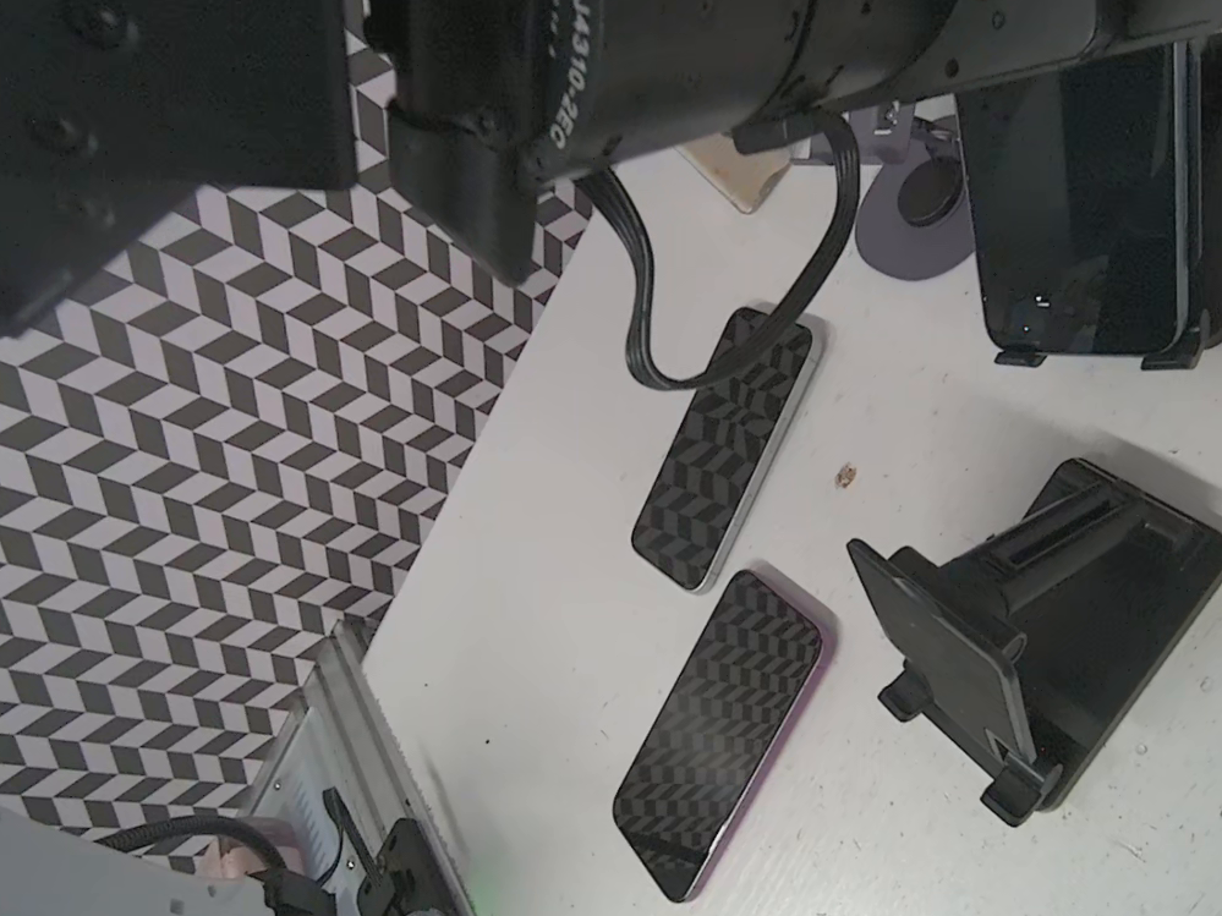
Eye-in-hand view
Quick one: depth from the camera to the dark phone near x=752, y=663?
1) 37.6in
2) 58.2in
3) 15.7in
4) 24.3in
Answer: 3) 15.7in
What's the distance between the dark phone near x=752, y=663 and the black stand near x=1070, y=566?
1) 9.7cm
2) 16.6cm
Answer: 2) 16.6cm
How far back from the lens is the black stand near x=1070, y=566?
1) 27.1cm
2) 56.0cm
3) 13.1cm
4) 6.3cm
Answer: 1) 27.1cm
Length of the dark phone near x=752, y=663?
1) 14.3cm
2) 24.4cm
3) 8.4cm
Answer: 1) 14.3cm
